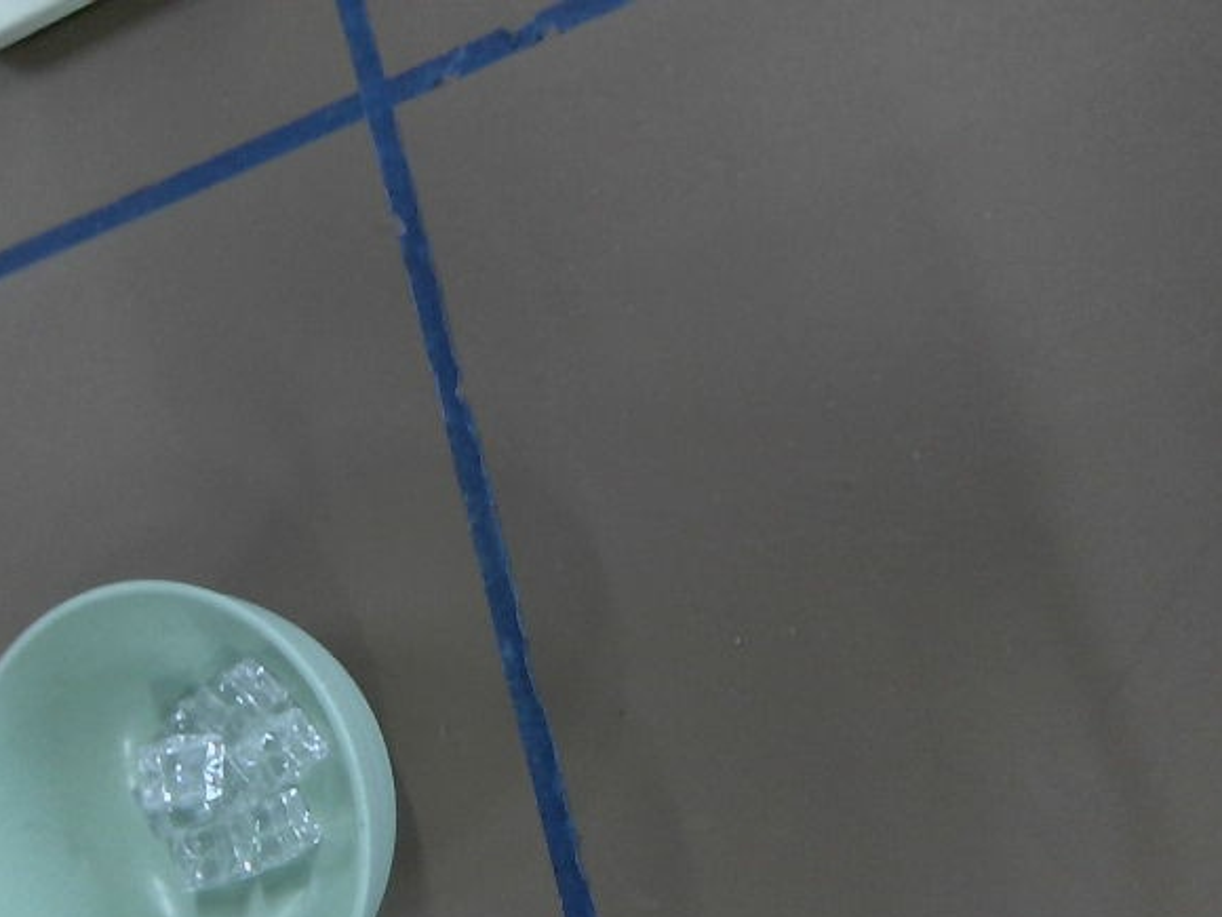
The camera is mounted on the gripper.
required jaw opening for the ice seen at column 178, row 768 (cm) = 3.0
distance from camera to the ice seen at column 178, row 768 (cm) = 31.5
